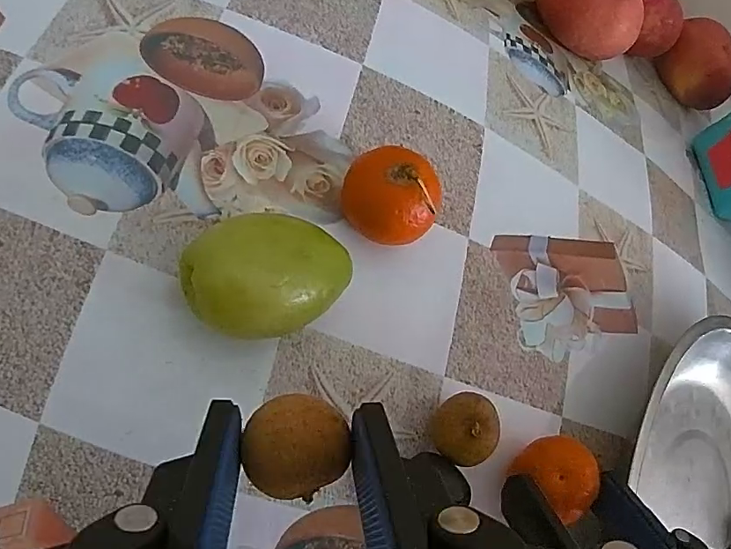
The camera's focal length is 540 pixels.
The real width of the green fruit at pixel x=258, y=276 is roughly 37 millimetres.
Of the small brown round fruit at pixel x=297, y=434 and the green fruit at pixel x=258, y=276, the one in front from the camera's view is the small brown round fruit.
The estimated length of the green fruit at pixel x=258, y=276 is 53 millimetres.
